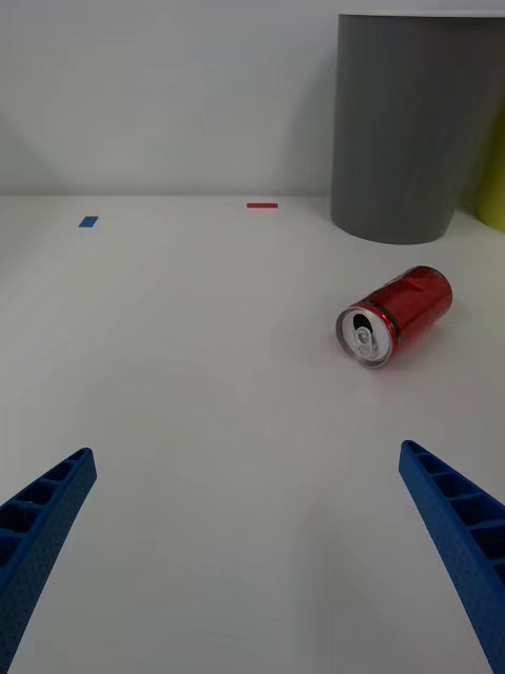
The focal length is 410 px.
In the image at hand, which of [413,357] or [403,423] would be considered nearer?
[403,423]

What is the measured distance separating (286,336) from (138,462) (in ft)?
0.555

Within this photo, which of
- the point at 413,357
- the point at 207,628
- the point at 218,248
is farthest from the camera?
the point at 218,248

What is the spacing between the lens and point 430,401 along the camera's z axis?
1.008 feet

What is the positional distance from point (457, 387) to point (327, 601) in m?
0.192

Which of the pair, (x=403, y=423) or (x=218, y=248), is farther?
(x=218, y=248)

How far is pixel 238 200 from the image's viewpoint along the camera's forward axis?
2.085 ft

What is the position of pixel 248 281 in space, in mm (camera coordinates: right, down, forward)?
(-2, -62, 446)

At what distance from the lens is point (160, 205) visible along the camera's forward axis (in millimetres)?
617

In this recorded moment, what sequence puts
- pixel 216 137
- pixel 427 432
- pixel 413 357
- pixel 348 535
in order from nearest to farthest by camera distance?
1. pixel 348 535
2. pixel 427 432
3. pixel 413 357
4. pixel 216 137

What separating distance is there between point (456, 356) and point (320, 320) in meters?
0.120

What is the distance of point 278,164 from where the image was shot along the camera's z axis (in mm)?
625

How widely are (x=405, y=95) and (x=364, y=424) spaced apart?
33.5cm

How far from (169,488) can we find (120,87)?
1.791 feet

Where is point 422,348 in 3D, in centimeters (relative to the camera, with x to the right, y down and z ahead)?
(14.9, 0.8, 35.8)

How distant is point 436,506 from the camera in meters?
0.113

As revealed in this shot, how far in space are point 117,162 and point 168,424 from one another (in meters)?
0.487

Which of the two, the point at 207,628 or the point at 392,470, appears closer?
the point at 207,628

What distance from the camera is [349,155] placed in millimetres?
487

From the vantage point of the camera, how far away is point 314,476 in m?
0.258

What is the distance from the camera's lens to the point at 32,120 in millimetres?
582

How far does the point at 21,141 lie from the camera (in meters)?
0.599

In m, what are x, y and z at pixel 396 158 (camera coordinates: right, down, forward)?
(0.160, -0.199, 0.454)
